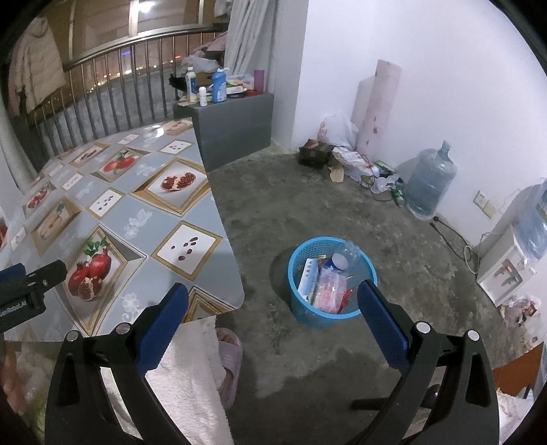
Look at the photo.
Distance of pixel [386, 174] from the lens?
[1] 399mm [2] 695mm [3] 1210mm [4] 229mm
3
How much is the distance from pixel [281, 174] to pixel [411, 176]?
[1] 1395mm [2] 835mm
2
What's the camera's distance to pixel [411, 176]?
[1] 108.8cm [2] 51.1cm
1
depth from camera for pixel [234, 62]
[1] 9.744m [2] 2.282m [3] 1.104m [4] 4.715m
3
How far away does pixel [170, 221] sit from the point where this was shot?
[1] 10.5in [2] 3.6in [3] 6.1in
1
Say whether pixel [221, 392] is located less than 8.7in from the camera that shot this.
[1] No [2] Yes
1
